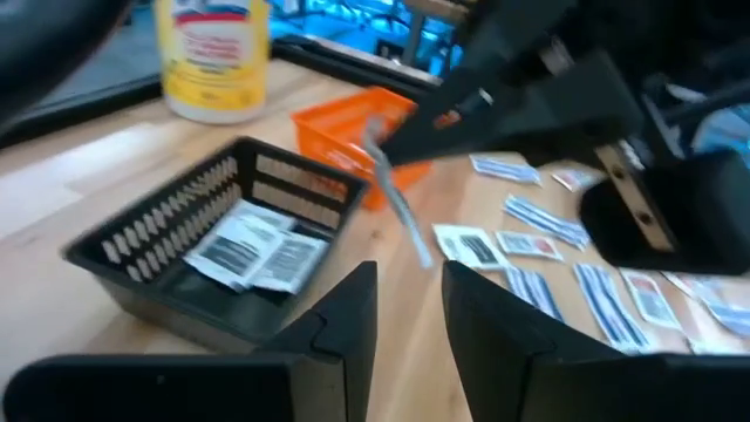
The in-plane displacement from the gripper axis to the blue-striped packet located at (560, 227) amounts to 0.182 m right and 0.094 m down.
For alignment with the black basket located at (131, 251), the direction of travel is left.
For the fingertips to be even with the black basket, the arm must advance 0.100 m.
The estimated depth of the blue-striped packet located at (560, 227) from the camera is 0.398 m.
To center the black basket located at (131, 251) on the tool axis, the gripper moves 0.152 m left and 0.039 m down.
